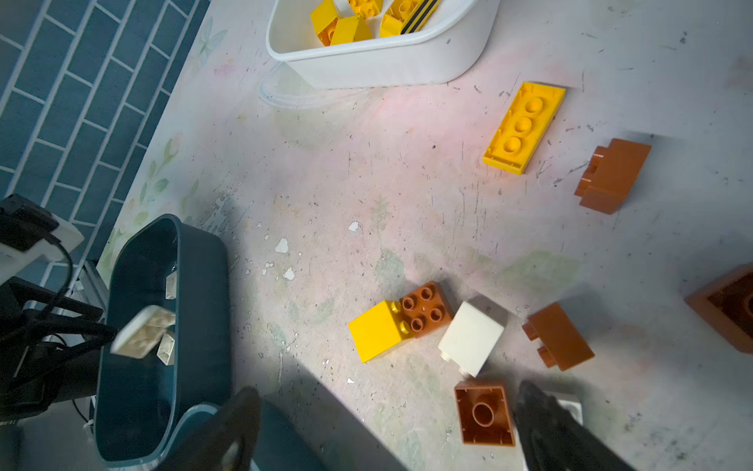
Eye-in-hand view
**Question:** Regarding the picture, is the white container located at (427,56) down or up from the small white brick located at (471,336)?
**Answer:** up

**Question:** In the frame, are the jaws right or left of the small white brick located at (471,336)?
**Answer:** left

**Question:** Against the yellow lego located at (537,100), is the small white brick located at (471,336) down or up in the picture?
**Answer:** down

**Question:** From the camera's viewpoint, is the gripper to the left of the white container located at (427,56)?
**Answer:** yes

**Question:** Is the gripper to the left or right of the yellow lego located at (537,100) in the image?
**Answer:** left

